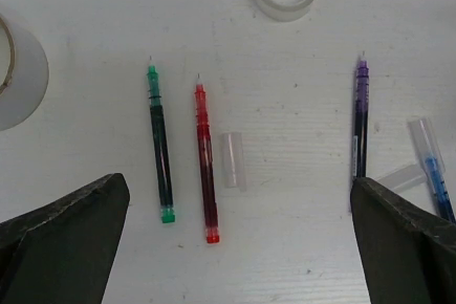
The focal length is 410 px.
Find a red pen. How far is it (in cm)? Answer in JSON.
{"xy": [205, 165], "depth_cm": 29.7}
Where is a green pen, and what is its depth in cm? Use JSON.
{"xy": [161, 146], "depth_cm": 29.8}
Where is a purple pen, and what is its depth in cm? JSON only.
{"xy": [360, 118], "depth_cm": 30.7}
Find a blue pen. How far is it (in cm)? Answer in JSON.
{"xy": [434, 177], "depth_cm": 30.5}
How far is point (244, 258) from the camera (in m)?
0.30
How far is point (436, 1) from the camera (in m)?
0.32
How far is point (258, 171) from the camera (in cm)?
30.5
